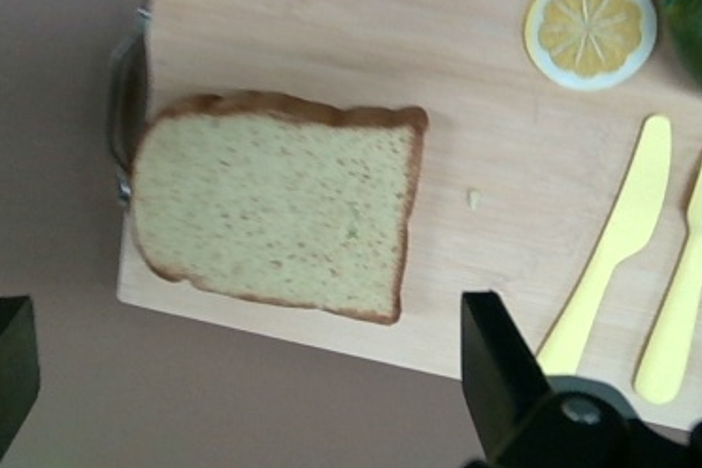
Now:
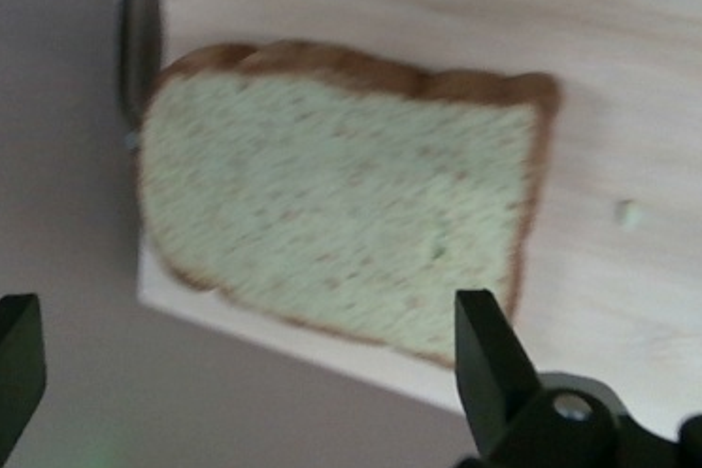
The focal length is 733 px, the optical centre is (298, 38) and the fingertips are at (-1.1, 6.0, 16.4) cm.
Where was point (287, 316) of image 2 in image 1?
[243, 293]
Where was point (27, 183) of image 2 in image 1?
[22, 213]
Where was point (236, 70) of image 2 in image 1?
[210, 113]
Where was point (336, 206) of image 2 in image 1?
[280, 206]
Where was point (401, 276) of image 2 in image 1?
[326, 253]
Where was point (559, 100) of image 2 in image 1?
[426, 124]
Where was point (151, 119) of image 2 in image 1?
[144, 151]
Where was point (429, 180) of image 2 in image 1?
[344, 182]
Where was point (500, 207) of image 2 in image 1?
[392, 197]
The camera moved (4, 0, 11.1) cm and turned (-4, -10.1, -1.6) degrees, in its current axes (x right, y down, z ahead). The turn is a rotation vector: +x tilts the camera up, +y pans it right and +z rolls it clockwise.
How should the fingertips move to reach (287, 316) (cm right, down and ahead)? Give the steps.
Same point in image 1: (243, 293)
Lens distortion: small
With the camera's turn undone = (243, 293) rotated by (4, 10.1, 1.6) degrees = (366, 237)
Shift in x = 366 - 287 = 79 px
Pixels from centre = 366 - 298 = 68 px
Depth = (focal length × move right - pixels from centre × move ahead) / shift = (733 × 4 - 68 × 11.1) / 79 = (2932 - 754.8) / 79 = 2177.2 / 79 = 27.6 cm
Right of the camera = (x - centre x) × depth / focal length = (287 - 298) × 27.6 / 733 = -0.4 cm
Down from the camera = (y - centre y) × depth / focal length = (316 - 38) × 27.6 / 733 = 10.5 cm
From the fingertips = (right, down, depth) - fingertips = (-0.4, 10.5, 27.6) - (-1.1, 6.0, 16.4) = (0.7, 4.5, 11.2) cm
Between the fingers? no
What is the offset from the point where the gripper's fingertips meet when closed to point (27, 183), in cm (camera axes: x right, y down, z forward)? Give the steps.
Same point in image 1: (22, 213)
Lens distortion: small
With the camera's turn undone = (22, 213) rotated by (4, 10.1, 1.6) degrees = (161, 147)
Shift in x = 161 - 27 = 134 px
Pixels from centre = 161 - 298 = -137 px
Depth = (focal length × move right - pixels from centre × move ahead) / shift = (733 × 4 - (-137) × 11.1) / 134 = (2932 - (-1520.7)) / 134 = 4452.7 / 134 = 33.2 cm
Right of the camera = (x - centre x) × depth / focal length = (27 - 298) × 33.2 / 733 = -12.3 cm
Down from the camera = (y - centre y) × depth / focal length = (183 - 38) × 33.2 / 733 = 6.6 cm
From the fingertips = (right, down, depth) - fingertips = (-12.3, 6.6, 33.2) - (-1.1, 6.0, 16.4) = (-11.2, 0.6, 16.8) cm
Between the fingers? no
